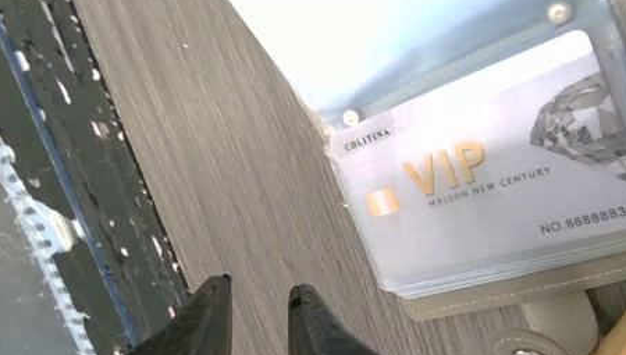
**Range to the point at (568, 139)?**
The photo places the point at (568, 139) at a depth of 0.169 m.

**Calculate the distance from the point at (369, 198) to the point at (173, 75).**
The segment joining the point at (369, 198) and the point at (173, 75) has a length of 0.107 m.

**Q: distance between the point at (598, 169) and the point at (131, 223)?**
The distance separating the point at (598, 169) and the point at (131, 223) is roughly 0.223 m.

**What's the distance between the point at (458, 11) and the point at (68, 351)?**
The straight-line distance between the point at (458, 11) and the point at (68, 351) is 0.333 m.

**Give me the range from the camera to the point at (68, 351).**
From the viewpoint of this photo, the point at (68, 351) is 0.385 m away.

